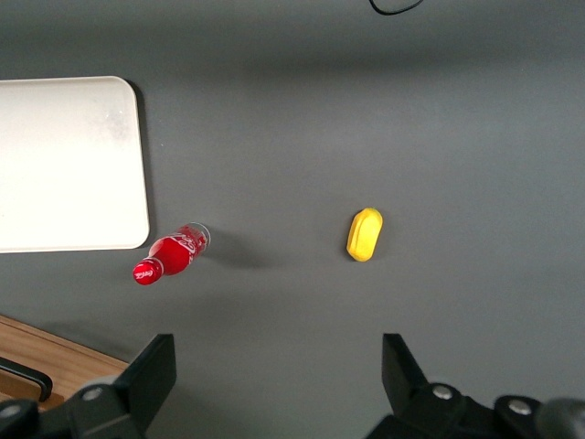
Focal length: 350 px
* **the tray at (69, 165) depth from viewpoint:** 0.558m
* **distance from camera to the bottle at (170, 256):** 0.442m
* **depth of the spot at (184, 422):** 0.629m
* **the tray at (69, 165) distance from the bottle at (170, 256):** 0.271m
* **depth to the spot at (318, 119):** 0.544m
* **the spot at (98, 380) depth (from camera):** 0.544m
